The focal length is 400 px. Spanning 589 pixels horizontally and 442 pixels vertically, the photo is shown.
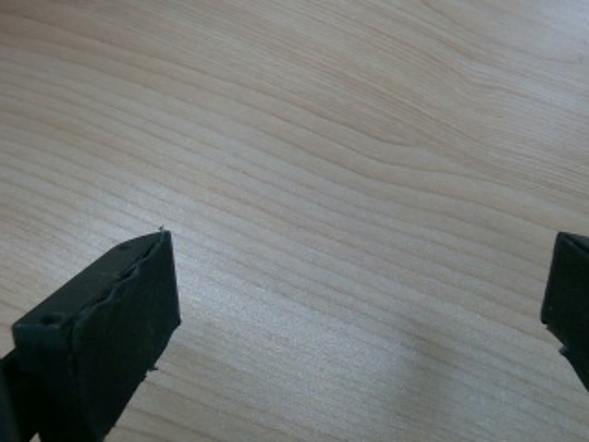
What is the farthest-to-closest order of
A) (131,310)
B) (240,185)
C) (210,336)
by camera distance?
(240,185)
(210,336)
(131,310)

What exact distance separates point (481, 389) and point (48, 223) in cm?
15.3

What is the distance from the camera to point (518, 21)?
200mm

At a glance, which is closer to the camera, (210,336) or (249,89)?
(210,336)

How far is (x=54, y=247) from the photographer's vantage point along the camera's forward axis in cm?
13.7

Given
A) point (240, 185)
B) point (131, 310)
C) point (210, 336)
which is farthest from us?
point (240, 185)

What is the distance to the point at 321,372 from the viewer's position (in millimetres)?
124

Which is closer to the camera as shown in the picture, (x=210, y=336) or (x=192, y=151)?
(x=210, y=336)

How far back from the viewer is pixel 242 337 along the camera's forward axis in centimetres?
12.7

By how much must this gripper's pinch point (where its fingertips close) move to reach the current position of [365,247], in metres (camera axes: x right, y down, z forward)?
(0.009, 0.003, 0.031)

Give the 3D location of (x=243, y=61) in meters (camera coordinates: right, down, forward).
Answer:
(-0.022, -0.069, 0.176)

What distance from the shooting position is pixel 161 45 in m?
0.177

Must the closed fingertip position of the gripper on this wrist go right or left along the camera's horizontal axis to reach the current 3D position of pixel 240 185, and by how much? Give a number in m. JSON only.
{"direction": "left", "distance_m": 0.037}

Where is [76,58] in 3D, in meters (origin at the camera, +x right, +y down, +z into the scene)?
(-0.090, -0.067, 0.171)

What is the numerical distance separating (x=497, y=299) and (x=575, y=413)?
4.2cm

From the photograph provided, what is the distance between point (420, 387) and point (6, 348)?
4.93 inches

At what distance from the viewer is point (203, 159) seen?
0.505 ft

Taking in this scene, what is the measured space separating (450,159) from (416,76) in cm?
4.5

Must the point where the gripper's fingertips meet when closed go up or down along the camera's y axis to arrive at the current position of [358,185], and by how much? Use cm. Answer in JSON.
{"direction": "up", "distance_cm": 2.0}

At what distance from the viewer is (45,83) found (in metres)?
0.165

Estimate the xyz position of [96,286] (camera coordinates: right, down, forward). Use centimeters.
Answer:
(-3.3, 1.1, 6.9)

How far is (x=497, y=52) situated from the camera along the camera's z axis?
0.189m

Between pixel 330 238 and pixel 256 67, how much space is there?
8.5 cm

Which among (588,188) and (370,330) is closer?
(370,330)

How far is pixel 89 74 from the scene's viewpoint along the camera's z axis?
0.168 metres

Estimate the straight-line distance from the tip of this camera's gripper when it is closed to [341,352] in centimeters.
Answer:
3.9

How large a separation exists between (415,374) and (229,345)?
60 mm
